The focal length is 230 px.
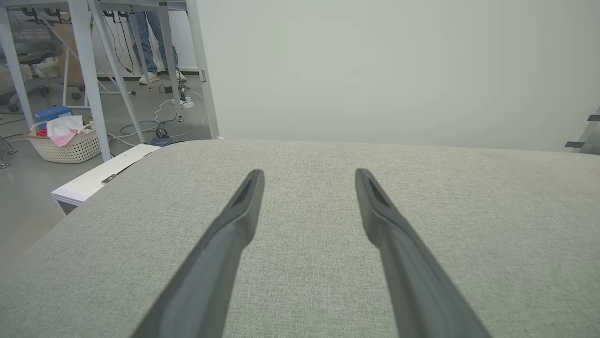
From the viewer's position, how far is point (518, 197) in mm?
314

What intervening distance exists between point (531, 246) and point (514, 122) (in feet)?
2.030

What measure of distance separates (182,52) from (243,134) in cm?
217.5

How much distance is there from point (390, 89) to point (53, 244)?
2.460 feet

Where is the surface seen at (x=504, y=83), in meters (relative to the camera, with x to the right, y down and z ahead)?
(0.571, -0.214, 0.618)

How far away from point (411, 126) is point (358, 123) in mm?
163

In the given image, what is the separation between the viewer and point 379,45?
0.598 meters

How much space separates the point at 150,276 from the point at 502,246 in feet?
1.224

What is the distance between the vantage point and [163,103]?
1.976 m

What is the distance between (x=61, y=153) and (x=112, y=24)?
174.2cm

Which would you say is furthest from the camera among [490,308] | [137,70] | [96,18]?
[137,70]

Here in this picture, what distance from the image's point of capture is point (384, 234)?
3.01 inches

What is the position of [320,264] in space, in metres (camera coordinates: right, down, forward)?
(0.021, 0.105, 0.230)

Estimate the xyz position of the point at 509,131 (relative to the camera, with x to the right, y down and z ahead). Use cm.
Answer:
(64.8, -8.9, 68.7)

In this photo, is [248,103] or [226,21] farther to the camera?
[248,103]

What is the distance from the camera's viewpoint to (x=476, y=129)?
27.25 inches

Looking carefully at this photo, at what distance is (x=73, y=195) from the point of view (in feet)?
2.096

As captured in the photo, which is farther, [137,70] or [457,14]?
[137,70]

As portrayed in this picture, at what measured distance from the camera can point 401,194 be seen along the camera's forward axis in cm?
31.7

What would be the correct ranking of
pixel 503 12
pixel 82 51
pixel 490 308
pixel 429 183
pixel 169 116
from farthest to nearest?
pixel 169 116 > pixel 82 51 > pixel 503 12 > pixel 429 183 > pixel 490 308

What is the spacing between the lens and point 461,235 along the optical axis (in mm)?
256

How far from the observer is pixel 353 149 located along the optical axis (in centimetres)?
44.8

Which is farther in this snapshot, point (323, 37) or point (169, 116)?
point (169, 116)
